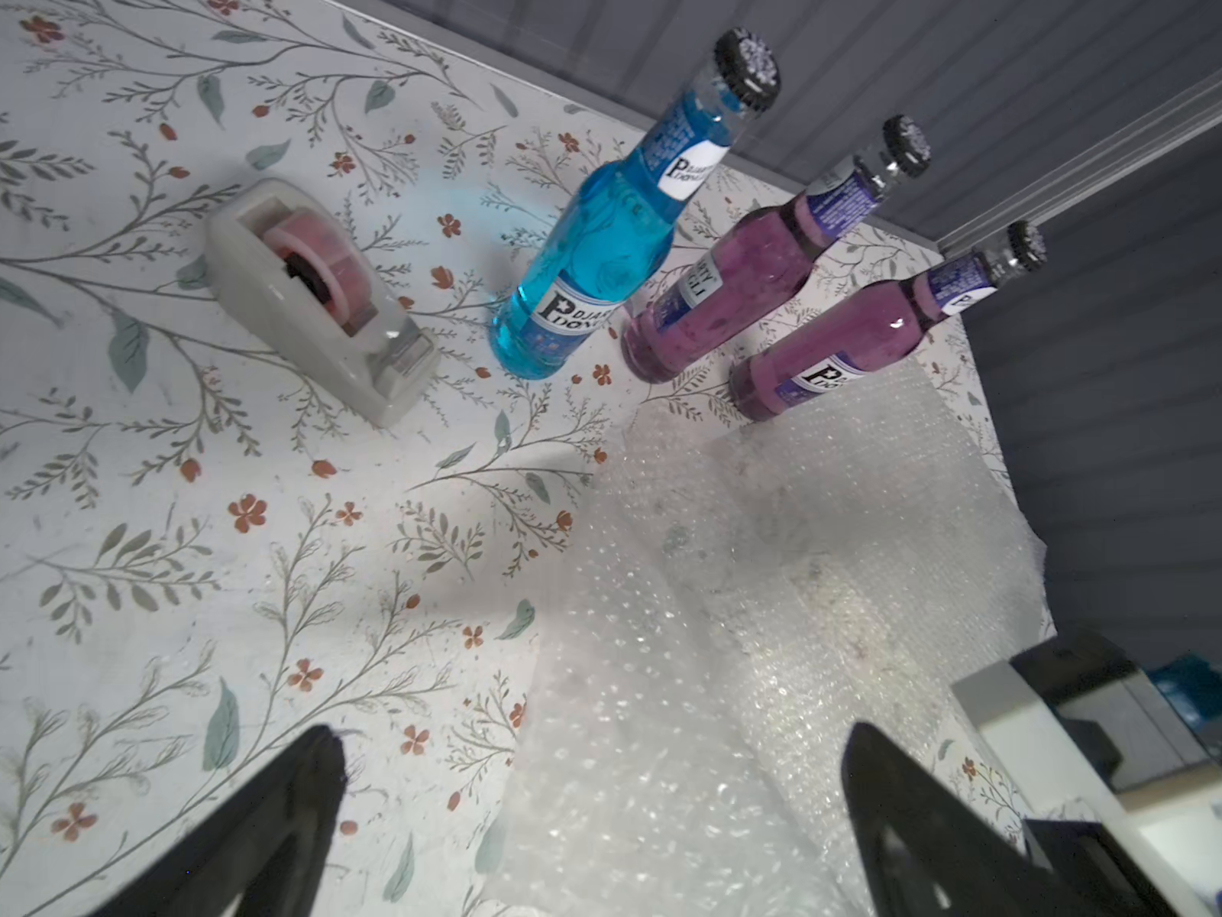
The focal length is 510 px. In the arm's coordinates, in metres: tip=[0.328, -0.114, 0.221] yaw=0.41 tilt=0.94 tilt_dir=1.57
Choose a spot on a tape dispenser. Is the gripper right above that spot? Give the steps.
Tape dispenser: pixel (323, 301)
Going straight down, the gripper lands at: (398, 697)
Offset right in the image ≈ -0.064 m
Offset up in the image ≈ 0.174 m
Image right, in the arm's axes = (cos(yaw), sin(yaw)) = (cos(0.41), sin(0.41)) = (0.917, 0.399)
Image up, in the arm's axes = (-sin(yaw), cos(yaw)) = (-0.399, 0.917)
Move = offset right × image right + offset up × image up = -0.064 × (0.917, 0.399) + 0.174 × (-0.399, 0.917) = (-0.128, 0.134) m
New position = tip + move = (0.328, -0.114) + (-0.128, 0.134) = (0.200, 0.020) m
Length of the move = √((-0.128)² + 0.134²) = 0.185 m
Lined up (within 0.02 m)? 0.185 ≥ 0.02, so no
